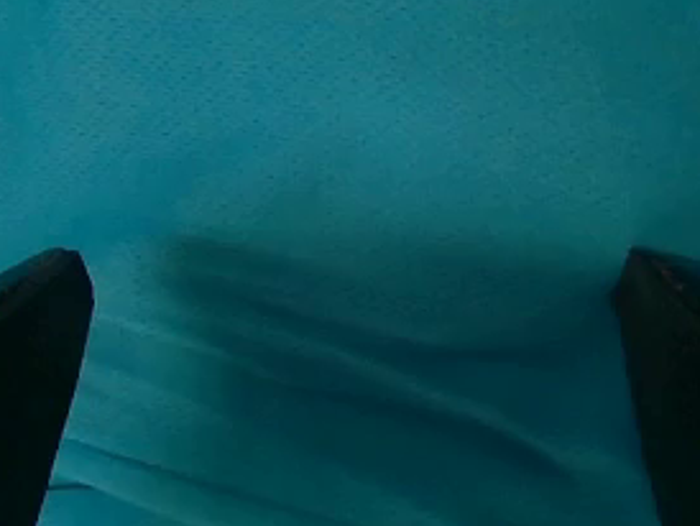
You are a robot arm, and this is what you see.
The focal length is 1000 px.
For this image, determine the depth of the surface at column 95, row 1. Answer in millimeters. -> 165 millimetres.
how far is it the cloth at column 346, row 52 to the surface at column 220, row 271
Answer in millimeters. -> 43 millimetres.
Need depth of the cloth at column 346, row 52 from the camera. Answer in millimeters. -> 149 millimetres.
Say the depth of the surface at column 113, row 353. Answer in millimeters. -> 183 millimetres.
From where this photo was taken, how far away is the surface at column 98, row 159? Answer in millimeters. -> 172 millimetres.
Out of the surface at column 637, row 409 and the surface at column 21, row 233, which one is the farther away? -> The surface at column 21, row 233.
